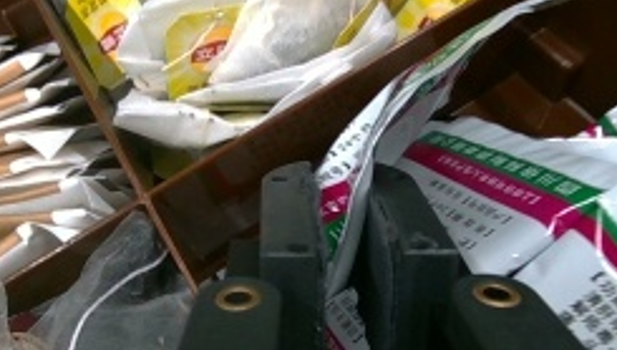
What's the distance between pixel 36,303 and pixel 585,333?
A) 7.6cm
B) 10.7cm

B) 10.7cm

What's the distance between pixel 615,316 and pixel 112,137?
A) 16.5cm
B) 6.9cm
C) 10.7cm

C) 10.7cm

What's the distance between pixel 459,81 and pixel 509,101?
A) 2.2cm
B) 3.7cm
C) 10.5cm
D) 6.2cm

A) 2.2cm

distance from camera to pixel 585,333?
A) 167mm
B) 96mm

B) 96mm

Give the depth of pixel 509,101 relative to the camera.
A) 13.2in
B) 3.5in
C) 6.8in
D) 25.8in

C) 6.8in

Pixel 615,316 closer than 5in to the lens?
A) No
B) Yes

B) Yes

